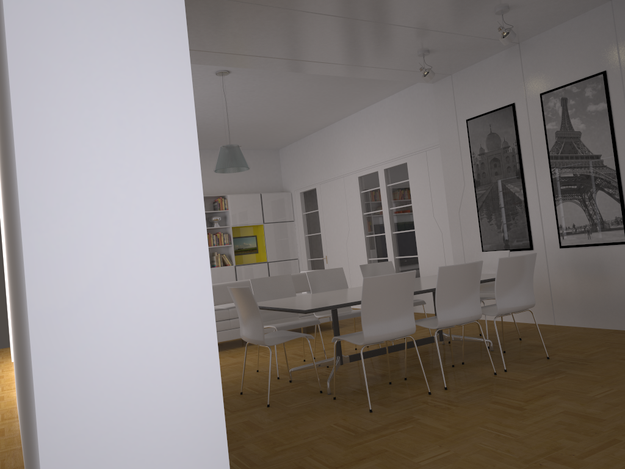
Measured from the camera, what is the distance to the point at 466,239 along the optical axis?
734cm

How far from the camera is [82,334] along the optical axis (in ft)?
3.84

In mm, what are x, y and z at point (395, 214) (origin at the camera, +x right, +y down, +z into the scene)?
(1367, -140, 8942)

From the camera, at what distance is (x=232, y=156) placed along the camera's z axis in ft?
21.7

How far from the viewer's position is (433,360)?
5103 mm

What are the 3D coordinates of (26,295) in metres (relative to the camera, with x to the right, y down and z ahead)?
(-0.59, 0.15, 1.12)

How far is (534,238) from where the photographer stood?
21.0 feet

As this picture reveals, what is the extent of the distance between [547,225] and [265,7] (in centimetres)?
395

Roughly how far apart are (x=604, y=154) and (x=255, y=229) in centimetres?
752

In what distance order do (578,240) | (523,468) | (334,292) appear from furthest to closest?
1. (578,240)
2. (334,292)
3. (523,468)

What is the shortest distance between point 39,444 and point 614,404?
134 inches

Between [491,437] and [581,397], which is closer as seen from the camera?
[491,437]

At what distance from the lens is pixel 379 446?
3.10 meters

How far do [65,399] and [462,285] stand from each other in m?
3.55

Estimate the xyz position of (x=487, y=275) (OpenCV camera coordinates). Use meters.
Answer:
(1.72, 0.52, 5.33)

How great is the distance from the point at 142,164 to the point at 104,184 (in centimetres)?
10

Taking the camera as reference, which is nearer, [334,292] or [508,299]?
[508,299]

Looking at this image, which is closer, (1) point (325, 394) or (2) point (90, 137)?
(2) point (90, 137)

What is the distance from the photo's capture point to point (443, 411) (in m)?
3.59

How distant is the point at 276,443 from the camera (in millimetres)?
3327

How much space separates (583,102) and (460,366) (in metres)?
3.14

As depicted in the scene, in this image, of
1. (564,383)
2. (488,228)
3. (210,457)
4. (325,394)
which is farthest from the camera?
(488,228)

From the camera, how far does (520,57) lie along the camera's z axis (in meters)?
6.40
